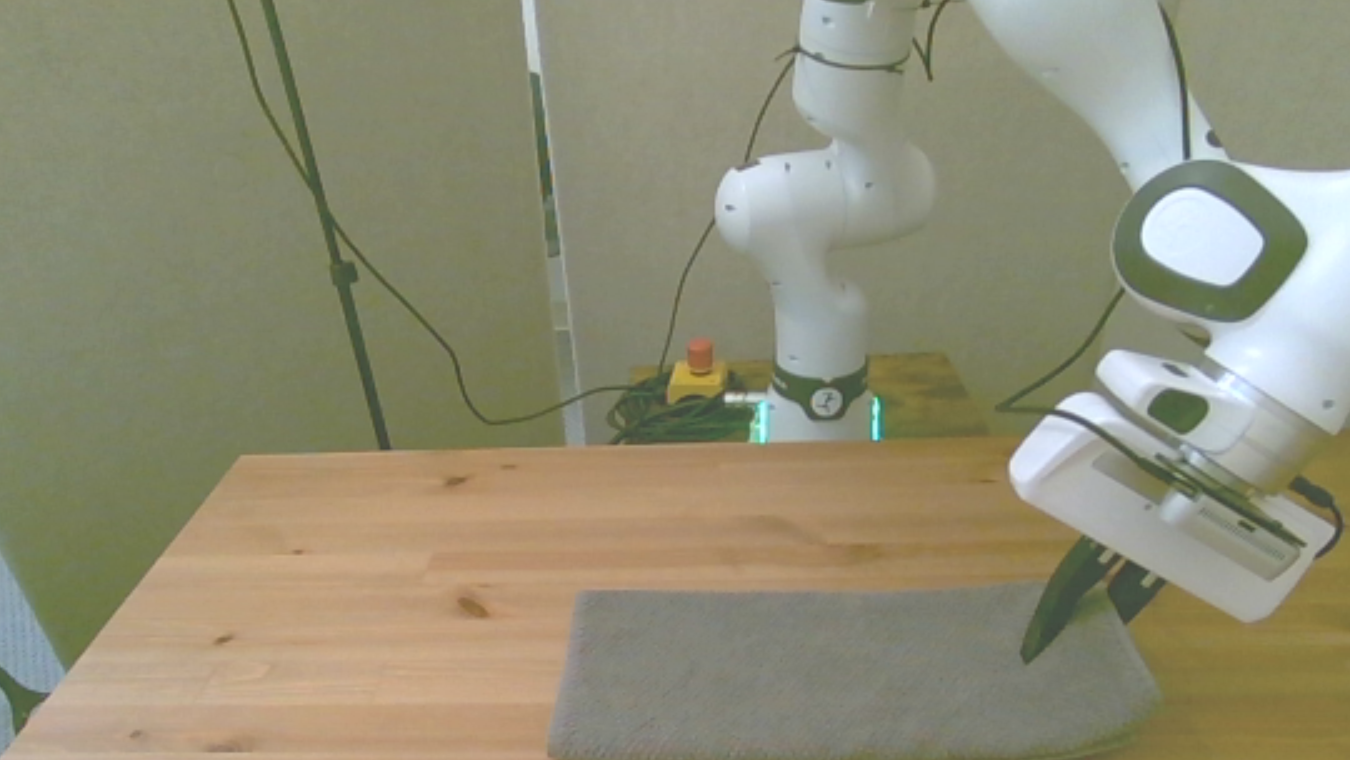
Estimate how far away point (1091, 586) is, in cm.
63.6
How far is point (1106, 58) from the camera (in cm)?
67.5
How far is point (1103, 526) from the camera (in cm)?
60.9
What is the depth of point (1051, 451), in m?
0.587
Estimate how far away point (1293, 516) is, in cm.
60.0
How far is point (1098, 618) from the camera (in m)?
0.646
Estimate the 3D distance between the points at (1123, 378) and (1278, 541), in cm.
15.4
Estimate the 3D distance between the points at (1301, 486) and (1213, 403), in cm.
10.4
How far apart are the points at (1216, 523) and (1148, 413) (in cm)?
10.0
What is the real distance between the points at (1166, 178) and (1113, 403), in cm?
13.8
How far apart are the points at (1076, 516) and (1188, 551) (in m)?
0.076
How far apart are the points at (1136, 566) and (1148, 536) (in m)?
0.030
